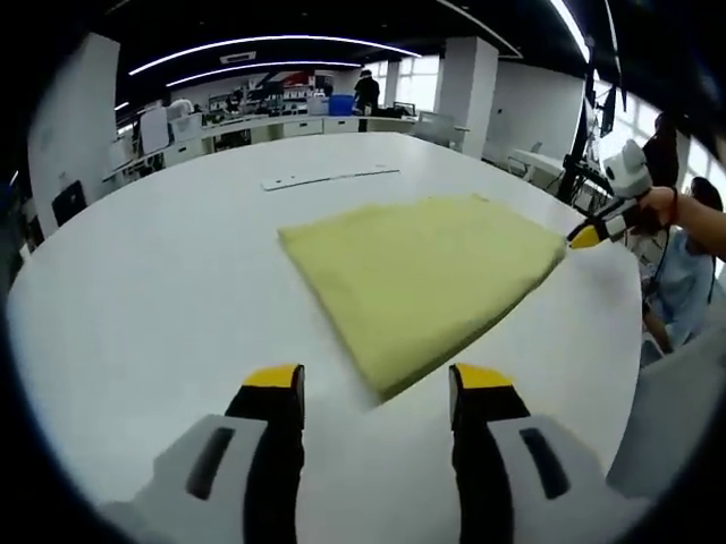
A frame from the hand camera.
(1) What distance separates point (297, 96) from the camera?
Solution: The camera is 437.4 centimeters from point (297, 96).
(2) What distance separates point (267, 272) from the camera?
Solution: The camera is 22.1 centimeters from point (267, 272).
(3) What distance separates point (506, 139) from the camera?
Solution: The camera is 364.4 centimeters from point (506, 139).
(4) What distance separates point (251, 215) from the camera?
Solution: The camera is 31.2 centimeters from point (251, 215).
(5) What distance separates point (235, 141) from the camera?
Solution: The camera is 347.3 centimeters from point (235, 141).
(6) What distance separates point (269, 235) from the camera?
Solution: The camera is 27.6 centimeters from point (269, 235).
